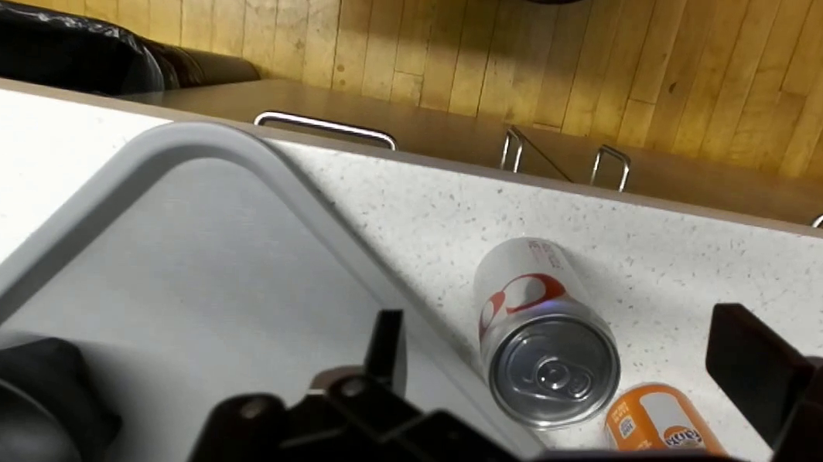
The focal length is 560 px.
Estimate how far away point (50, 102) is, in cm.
28.9
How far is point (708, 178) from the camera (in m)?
1.009
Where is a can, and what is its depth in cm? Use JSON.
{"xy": [551, 369], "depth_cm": 23.0}
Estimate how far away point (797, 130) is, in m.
1.181
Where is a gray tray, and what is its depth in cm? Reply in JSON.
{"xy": [196, 270], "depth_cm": 31.8}
